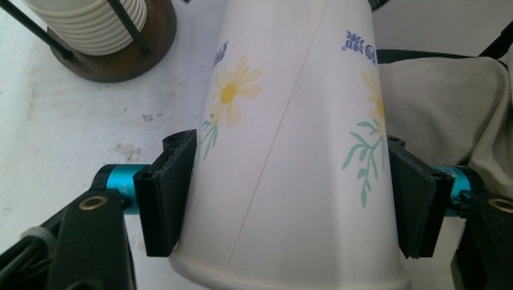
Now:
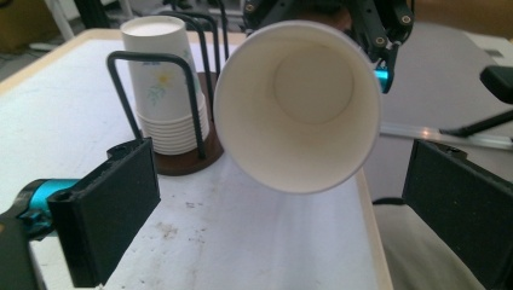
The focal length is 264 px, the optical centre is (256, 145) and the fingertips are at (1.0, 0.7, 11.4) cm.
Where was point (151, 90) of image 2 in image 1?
out of view
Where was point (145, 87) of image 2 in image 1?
out of view
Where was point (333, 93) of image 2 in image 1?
out of view
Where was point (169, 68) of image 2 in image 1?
out of view
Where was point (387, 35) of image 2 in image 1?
out of view
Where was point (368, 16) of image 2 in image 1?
out of view
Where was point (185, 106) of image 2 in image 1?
out of view
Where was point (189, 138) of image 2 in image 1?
[119, 29]
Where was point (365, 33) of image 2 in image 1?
out of view
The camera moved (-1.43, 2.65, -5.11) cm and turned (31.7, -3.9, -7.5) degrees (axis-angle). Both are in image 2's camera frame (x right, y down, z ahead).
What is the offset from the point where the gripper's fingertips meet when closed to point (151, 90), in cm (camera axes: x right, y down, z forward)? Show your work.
In image 1: out of view, so can't triangulate
Depth by eye ≈ 23.6 cm
Right of the camera = (x - centre x) · depth / focal length = (151 - 256) · 23.6 / 264 = -9.4 cm
Down from the camera = (y - centre y) · depth / focal length = (90 - 145) · 23.6 / 264 = -4.9 cm
Offset = (right, down, depth) - fingertips = (-9.4, -4.9, 23.6) - (1.0, 0.7, 11.4) = (-10.4, -5.6, 12.2) cm
Between the fingers? no
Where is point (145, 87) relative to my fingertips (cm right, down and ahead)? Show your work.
In image 1: out of view, so can't triangulate
Depth by eye ≈ 23.6 cm
Right of the camera = (x - centre x) · depth / focal length = (145 - 256) · 23.6 / 264 = -9.9 cm
Down from the camera = (y - centre y) · depth / focal length = (87 - 145) · 23.6 / 264 = -5.2 cm
Offset = (right, down, depth) - fingertips = (-9.9, -5.2, 23.6) - (1.0, 0.7, 11.4) = (-10.9, -5.9, 12.2) cm
Between the fingers? no
